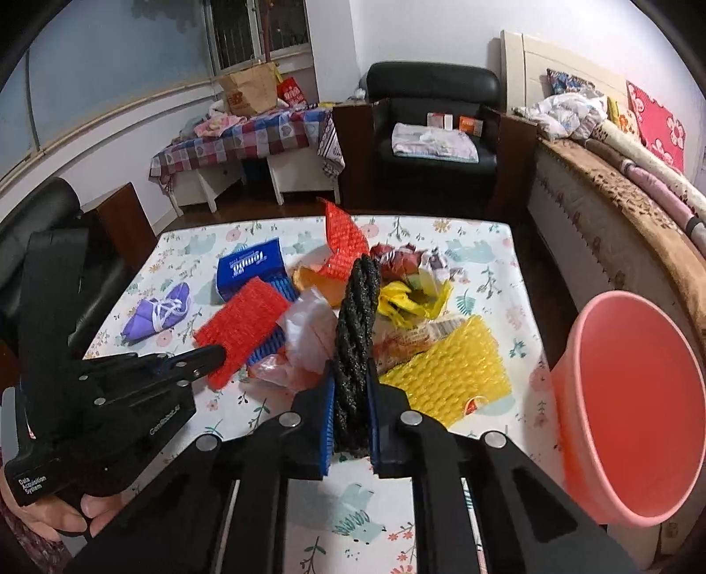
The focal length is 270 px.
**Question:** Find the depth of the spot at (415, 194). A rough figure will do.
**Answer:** 1173 millimetres.

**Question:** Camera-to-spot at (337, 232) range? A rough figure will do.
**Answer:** The spot at (337, 232) sits about 216 millimetres away.

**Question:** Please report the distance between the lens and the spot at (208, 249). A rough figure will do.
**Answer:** Around 338 millimetres.

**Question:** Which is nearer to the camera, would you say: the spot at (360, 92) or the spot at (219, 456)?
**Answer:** It looks like the spot at (219, 456) is nearer.

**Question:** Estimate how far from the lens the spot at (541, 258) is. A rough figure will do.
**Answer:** About 970 millimetres.

